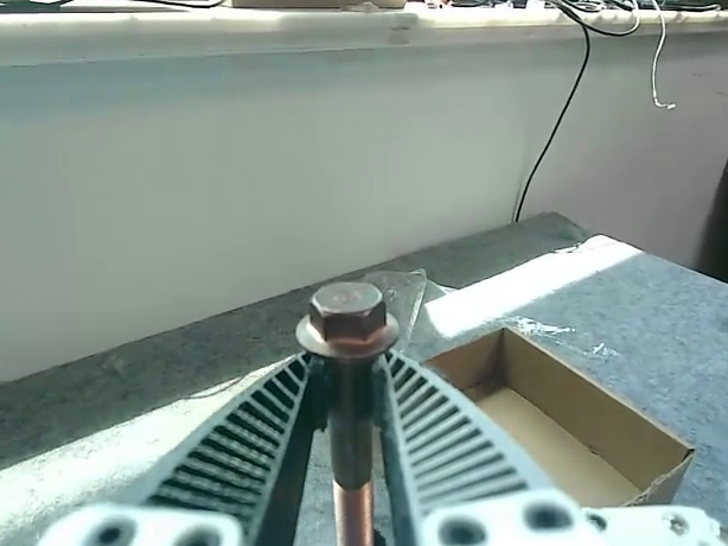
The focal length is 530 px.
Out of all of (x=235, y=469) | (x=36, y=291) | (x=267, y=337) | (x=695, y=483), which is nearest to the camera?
(x=235, y=469)

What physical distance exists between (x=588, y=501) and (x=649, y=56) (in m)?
0.70

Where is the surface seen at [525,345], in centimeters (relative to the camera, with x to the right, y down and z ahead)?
(12.4, 5.6, 40.9)

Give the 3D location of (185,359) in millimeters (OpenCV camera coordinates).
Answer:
(-156, 75, 468)

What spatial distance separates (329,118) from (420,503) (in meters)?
0.48

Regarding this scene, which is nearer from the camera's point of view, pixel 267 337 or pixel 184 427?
pixel 184 427

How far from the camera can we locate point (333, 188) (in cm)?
55.5

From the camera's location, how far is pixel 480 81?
61.5cm

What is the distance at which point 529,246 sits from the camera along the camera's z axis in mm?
684

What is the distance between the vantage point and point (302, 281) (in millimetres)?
580

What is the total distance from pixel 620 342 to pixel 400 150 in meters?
0.29

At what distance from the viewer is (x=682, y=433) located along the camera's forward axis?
15.67 inches

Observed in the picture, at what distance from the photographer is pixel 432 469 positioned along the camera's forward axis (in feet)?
0.29

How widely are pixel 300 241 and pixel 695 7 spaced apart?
2.375 feet

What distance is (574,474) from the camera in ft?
1.18

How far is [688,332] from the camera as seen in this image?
51.6cm

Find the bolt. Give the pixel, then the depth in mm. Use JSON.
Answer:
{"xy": [347, 324], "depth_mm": 107}

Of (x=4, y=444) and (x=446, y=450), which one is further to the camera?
(x=4, y=444)
